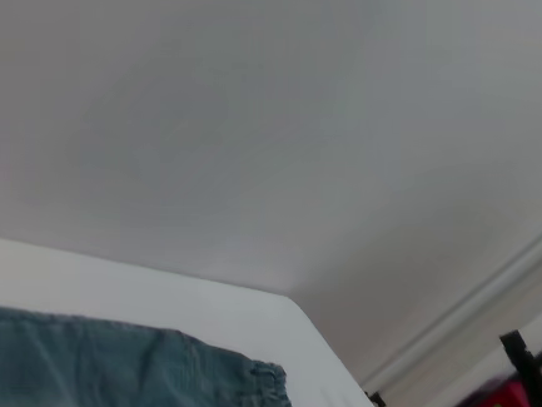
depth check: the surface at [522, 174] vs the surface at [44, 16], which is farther the surface at [522, 174]
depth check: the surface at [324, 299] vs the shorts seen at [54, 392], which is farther the surface at [324, 299]
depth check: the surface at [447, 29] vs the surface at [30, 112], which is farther the surface at [447, 29]
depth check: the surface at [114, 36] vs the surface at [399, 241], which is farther the surface at [399, 241]
